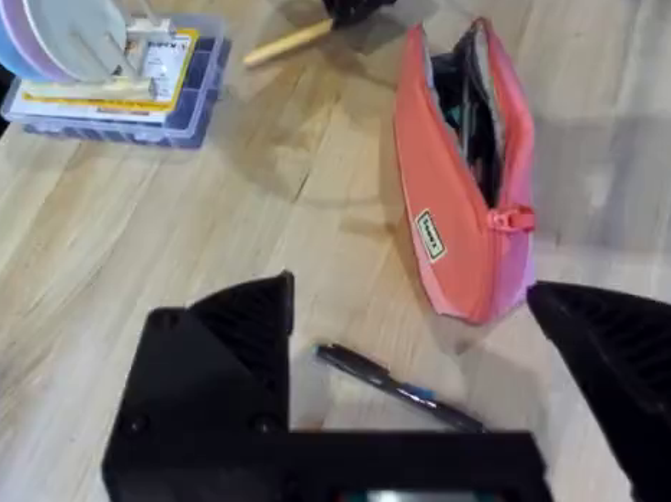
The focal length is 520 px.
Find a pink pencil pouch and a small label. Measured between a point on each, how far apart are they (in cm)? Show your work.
Pink pencil pouch: at (462, 115), depth ≈ 42.4 cm
Small label: at (431, 238), depth ≈ 38.6 cm
Offset in the image plane ≈ 10.6 cm
Depth offset = 42.4 - 38.6 = 3.8 cm
Total distance = √(offset in the image plane² + depth offset²) = √(10.6² + 3.8²) = 11.3 cm
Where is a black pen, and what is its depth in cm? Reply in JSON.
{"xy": [341, 357], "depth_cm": 39.3}
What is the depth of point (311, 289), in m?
0.425
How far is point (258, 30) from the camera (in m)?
0.533
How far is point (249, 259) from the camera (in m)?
0.442
